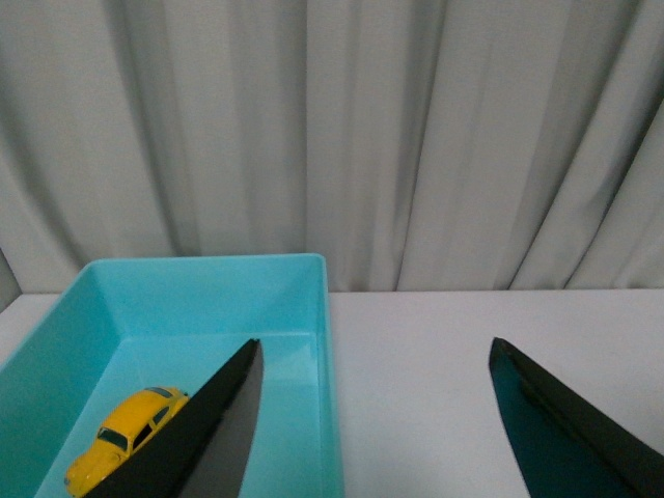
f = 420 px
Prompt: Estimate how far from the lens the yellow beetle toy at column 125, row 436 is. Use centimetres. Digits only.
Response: 31.3

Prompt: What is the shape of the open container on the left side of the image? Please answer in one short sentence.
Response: The container is rectangular with an open top.

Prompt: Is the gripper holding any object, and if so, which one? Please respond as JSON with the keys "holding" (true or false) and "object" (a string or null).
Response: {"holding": false, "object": null}

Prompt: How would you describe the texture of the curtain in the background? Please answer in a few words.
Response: Soft vertical folds

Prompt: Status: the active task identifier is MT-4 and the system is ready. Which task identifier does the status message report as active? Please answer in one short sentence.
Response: The active task identifier is MT-4.

